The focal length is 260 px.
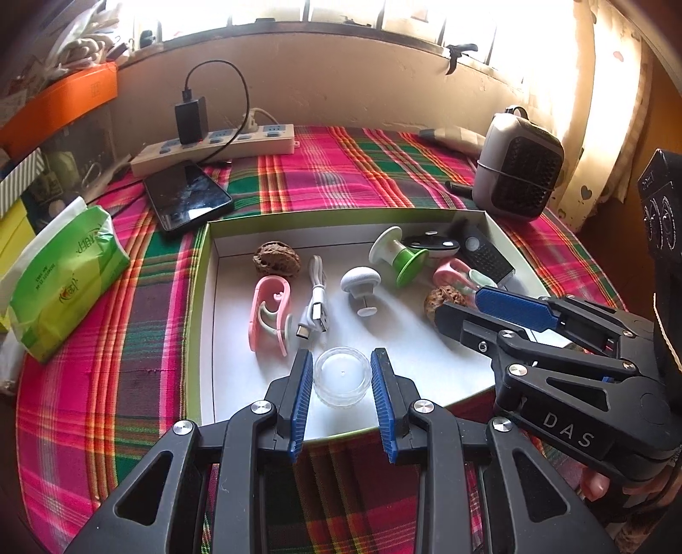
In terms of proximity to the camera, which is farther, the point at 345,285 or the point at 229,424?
the point at 345,285

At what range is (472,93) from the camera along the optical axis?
421mm

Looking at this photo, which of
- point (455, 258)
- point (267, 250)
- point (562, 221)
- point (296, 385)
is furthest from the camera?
point (562, 221)

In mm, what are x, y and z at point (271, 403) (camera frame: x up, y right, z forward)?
(-38, -23, 80)

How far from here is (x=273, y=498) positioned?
0.321ft

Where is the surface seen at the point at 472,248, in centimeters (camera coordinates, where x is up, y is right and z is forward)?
(3.6, 11.2, 20.3)

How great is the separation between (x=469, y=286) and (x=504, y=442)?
5.31 inches

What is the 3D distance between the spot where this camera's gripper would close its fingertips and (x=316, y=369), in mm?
21

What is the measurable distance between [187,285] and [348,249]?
128mm

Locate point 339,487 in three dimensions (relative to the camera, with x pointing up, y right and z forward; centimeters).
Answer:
(-10.0, 0.0, 10.6)

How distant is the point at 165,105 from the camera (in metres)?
0.315

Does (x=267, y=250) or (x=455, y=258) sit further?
(x=455, y=258)

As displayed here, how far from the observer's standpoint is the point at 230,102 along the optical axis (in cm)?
36.6

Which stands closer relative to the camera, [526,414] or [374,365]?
[526,414]

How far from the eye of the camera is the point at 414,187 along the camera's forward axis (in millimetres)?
294

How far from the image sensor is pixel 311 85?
0.382 metres

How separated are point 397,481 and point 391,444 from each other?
69 millimetres

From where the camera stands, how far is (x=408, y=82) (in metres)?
0.400

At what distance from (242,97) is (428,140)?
1.193 feet

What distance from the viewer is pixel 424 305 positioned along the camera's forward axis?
0.559 ft

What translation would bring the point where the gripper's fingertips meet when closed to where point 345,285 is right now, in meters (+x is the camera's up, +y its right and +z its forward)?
(0.037, 0.003, 0.034)

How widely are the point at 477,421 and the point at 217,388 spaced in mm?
156

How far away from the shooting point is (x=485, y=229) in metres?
0.219

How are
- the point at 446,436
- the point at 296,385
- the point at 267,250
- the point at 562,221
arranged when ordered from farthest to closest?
the point at 562,221
the point at 267,250
the point at 296,385
the point at 446,436

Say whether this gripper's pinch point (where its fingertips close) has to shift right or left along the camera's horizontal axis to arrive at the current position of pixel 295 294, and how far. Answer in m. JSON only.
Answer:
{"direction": "left", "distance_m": 0.030}

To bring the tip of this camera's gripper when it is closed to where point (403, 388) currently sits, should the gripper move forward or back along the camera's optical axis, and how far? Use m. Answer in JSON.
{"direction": "back", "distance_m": 0.040}

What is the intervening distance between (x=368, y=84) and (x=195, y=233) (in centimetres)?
44.2
